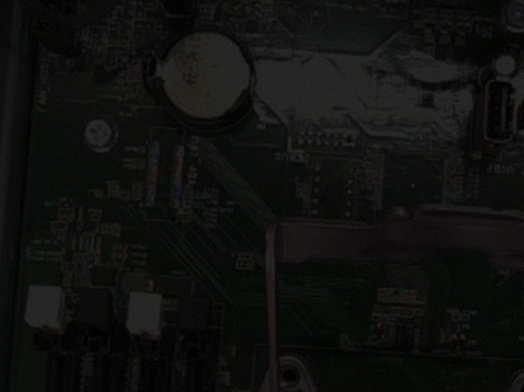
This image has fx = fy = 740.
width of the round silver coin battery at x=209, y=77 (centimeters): 2.3
